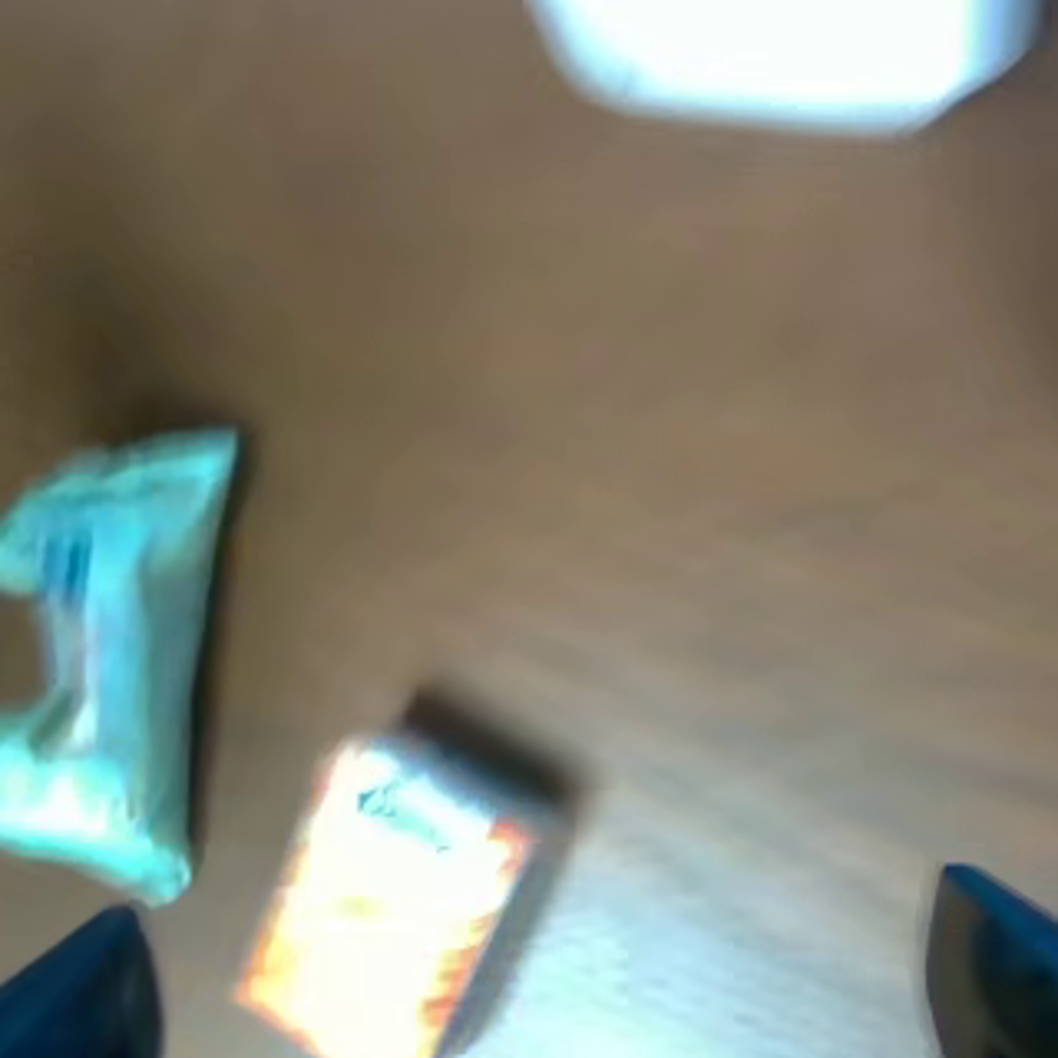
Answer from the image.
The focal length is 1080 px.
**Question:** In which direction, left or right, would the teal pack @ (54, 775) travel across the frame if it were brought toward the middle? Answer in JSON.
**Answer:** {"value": "right"}

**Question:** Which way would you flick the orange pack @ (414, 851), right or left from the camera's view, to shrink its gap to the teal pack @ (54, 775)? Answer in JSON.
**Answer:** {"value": "left"}

